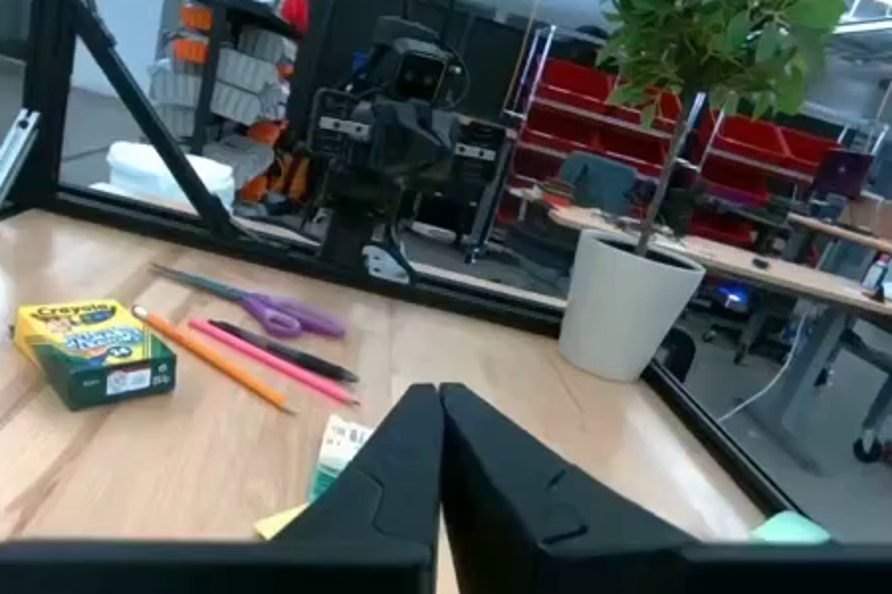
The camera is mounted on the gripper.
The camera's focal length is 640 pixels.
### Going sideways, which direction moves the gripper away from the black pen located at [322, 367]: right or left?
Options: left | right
right

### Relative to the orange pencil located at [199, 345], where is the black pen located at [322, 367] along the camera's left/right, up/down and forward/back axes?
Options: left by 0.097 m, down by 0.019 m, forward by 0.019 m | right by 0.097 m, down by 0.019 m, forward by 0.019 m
right by 0.097 m, down by 0.019 m, forward by 0.019 m

